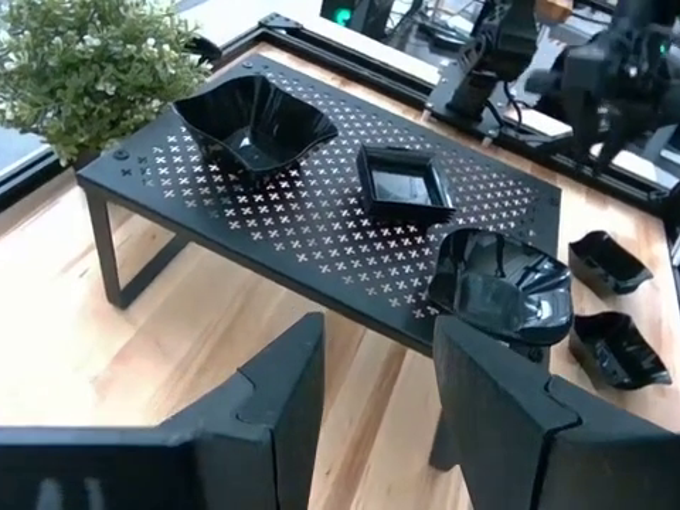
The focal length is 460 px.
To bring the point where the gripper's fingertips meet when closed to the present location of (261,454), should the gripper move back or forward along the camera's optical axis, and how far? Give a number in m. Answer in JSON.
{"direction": "back", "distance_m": 0.060}

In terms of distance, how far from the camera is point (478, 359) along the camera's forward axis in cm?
8.1

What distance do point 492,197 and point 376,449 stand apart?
231 millimetres

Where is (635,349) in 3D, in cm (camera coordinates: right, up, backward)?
(31.5, -10.1, -48.1)

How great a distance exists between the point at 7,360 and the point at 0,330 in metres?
0.029

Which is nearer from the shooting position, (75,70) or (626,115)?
(75,70)

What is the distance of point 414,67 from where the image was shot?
0.833m

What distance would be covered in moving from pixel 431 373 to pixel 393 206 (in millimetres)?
201

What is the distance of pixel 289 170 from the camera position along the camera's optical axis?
1.125 feet

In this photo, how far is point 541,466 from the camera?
0.061 metres

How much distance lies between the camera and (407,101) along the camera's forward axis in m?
0.767

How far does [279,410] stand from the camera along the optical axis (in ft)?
0.202

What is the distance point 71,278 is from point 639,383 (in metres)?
0.559

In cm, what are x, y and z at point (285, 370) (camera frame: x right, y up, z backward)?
(-0.9, -1.9, -7.4)

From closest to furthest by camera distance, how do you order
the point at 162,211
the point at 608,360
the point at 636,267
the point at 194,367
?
the point at 162,211 → the point at 194,367 → the point at 608,360 → the point at 636,267

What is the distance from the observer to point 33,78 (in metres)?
0.345

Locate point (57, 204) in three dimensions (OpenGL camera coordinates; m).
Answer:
(-0.283, 0.050, -0.460)

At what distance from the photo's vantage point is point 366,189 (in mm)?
317

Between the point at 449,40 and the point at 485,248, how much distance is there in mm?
2783

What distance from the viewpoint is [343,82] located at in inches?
30.40

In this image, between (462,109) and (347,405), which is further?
(462,109)

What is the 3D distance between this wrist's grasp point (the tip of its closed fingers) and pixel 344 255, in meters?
0.193

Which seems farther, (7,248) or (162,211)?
(7,248)

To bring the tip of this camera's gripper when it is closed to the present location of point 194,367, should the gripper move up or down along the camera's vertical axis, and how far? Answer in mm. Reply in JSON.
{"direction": "down", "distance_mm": 75}

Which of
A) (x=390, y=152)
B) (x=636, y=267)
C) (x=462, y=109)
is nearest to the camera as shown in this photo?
(x=390, y=152)

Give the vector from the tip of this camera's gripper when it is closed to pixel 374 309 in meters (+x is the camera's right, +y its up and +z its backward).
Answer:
(0.009, -0.013, -0.168)

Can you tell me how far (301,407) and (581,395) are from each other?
4.2 centimetres
